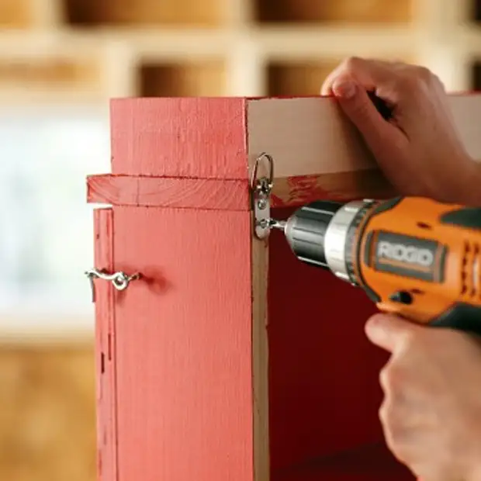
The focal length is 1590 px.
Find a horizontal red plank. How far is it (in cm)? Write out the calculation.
Pixel: (169, 192)
Edge pixels: (88, 188), (248, 196)
Size in pixels = √((248 - 88)² + (196 - 188)²) = 160 px
Actual size ≈ 11.3 cm
Depth = focal length · actual size / size in pixels = 1590 · 11.3 / 160 = 112.3 cm
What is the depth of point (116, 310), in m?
1.165
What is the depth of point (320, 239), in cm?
105.0
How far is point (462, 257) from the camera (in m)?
0.963
